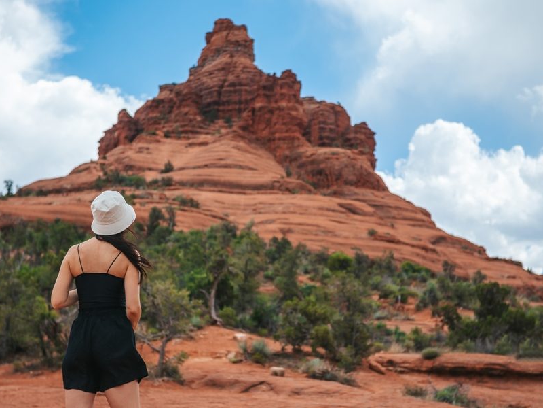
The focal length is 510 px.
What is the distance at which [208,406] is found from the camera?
7.49 m

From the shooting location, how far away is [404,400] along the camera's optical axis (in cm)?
827

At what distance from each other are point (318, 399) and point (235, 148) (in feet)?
223

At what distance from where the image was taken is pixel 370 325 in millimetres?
19516

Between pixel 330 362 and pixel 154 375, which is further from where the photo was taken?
pixel 330 362

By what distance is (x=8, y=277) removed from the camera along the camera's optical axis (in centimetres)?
1850

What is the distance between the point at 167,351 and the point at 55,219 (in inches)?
1252

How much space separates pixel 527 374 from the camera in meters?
12.5

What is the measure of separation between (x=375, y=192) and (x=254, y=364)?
65648 mm

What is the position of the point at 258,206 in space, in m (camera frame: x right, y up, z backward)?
(-1.48, -0.27, -57.17)

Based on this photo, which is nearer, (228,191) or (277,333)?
(277,333)

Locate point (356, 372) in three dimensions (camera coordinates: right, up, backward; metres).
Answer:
(2.18, -4.31, -12.89)

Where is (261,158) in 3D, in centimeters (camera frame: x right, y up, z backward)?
(-148, 698, -7740)

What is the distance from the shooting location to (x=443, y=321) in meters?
20.5

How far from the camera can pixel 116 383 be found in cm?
308

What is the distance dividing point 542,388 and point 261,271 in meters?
20.4

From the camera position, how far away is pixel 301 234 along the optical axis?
48340mm

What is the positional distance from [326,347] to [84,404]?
11074mm

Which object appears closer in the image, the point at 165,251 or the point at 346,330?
the point at 346,330

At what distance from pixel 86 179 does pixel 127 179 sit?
22.1ft

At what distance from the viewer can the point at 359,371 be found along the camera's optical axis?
43.8ft

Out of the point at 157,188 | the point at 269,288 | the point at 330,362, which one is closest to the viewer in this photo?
the point at 330,362

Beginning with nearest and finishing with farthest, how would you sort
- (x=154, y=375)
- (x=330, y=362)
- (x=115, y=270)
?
(x=115, y=270) → (x=154, y=375) → (x=330, y=362)
